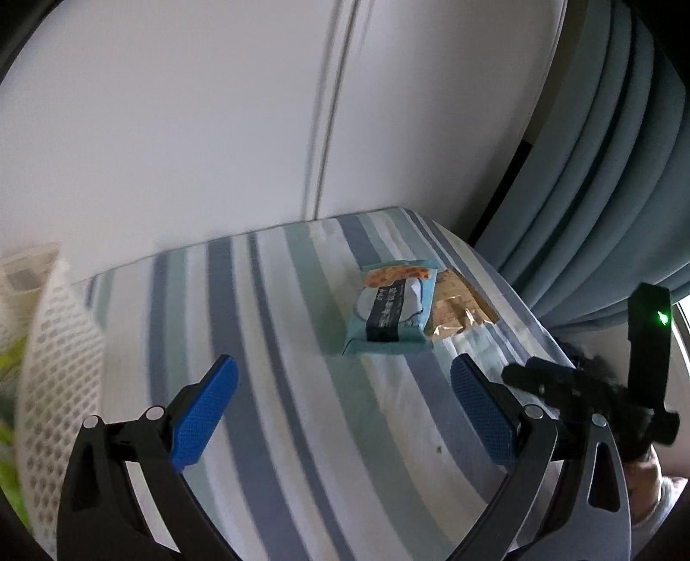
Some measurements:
Query: Relative to the gold snack packet at (458, 308), is the camera's pointing error a rightward one?
Result: no
Query: Which side edge of the image, left or right, would the gold snack packet at (458, 308) reach first if pushed sideways along the shortest route out?
Result: right
